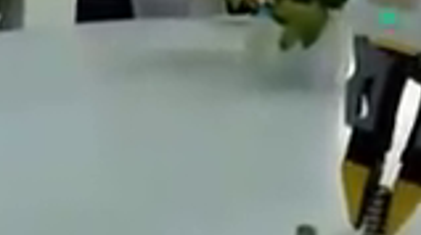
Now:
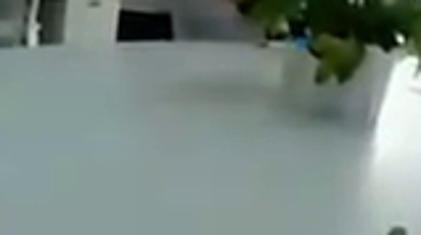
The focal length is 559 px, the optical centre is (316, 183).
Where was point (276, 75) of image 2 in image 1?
[241, 46]
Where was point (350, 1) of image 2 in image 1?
out of view
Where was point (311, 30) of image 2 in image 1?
out of view
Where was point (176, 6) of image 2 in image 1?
out of view
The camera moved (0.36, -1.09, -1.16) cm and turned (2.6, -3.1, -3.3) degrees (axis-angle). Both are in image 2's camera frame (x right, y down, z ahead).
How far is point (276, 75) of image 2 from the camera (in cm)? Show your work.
Match in image 1: (241, 46)
Lens distortion: too large to triangulate
Estimated depth ≈ 120.7 cm
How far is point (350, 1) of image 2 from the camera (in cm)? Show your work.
Match in image 1: out of view, so can't triangulate
Estimated depth ≈ 84.0 cm
